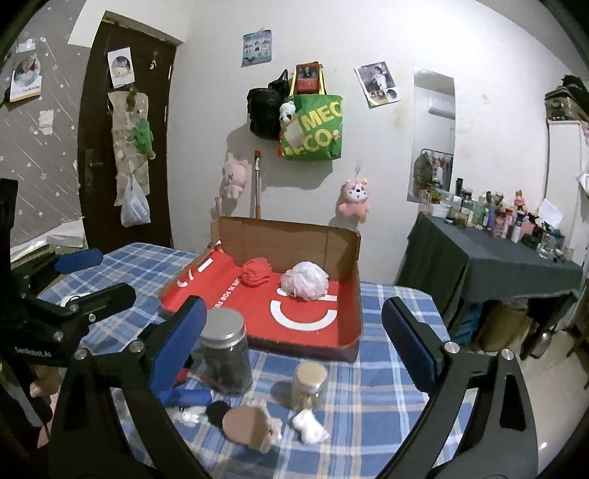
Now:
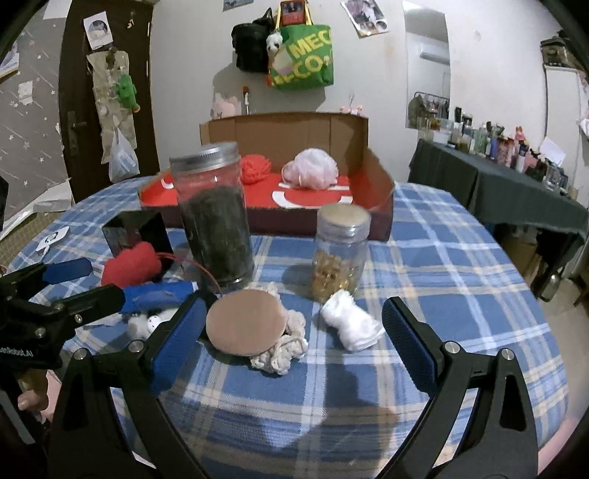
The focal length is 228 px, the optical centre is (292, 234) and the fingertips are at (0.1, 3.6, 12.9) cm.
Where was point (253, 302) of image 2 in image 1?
[251, 417]
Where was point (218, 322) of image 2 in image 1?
[229, 425]
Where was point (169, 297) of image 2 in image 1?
[194, 399]
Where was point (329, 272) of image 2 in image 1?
[301, 396]
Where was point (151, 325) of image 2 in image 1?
[184, 416]
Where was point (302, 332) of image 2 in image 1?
[279, 431]
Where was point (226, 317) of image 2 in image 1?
[234, 423]
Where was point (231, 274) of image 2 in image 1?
[236, 386]
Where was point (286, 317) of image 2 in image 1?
[270, 423]
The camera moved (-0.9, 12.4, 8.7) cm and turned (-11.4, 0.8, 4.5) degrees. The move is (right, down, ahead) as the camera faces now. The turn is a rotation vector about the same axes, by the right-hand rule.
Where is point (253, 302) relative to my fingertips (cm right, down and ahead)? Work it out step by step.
In image 1: (251, 417)
Lens distortion: too large to triangulate
Estimated depth ≈ 15.0 cm
Right of the camera ≈ -2.7 cm
Down from the camera ≈ 4.6 cm
From the fingertips = (right, down, depth) − fingertips = (-2.7, 4.6, 15.0) − (0.1, 3.6, 12.9) = (-2.8, 1.0, 2.1) cm
Is that point where the fingertips would close? no
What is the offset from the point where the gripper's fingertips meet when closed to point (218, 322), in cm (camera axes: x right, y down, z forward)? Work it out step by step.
In image 1: (229, 425)
Lens distortion: too large to triangulate
Estimated depth ≈ 13.5 cm
Right of the camera ≈ -4.8 cm
Down from the camera ≈ 5.7 cm
From the fingertips = (right, down, depth) − fingertips = (-4.8, 5.7, 13.5) − (0.1, 3.6, 12.9) = (-4.9, 2.1, 0.6) cm
Is that point where the fingertips would close? no
